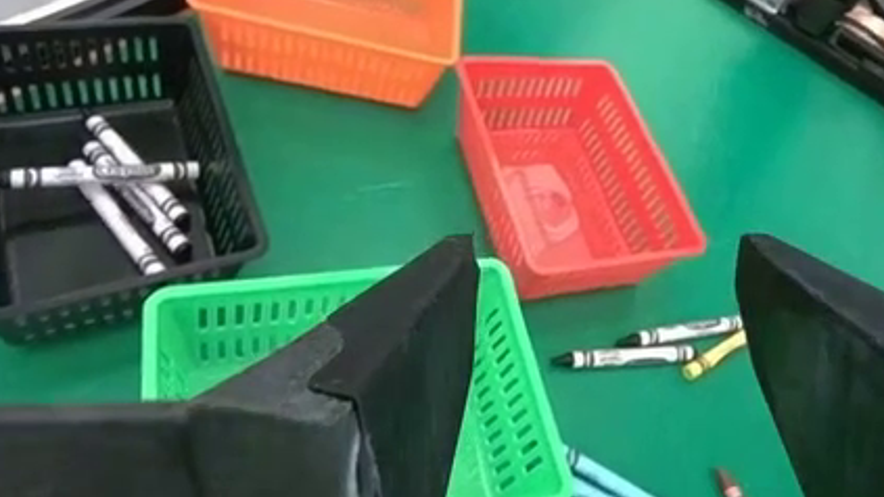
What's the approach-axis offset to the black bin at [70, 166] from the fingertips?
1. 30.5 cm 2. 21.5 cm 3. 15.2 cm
2
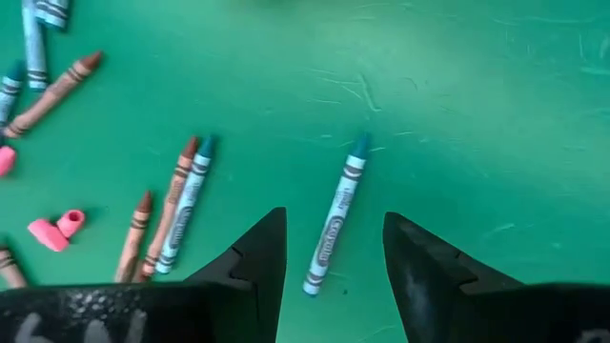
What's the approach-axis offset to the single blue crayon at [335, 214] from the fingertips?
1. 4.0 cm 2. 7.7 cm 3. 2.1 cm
1
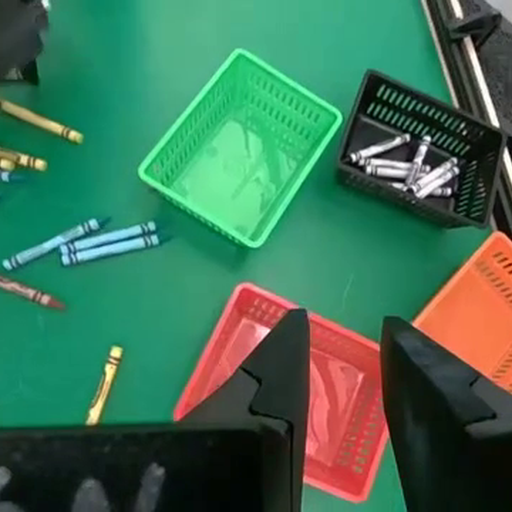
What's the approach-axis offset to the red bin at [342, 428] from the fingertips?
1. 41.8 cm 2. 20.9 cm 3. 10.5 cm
2
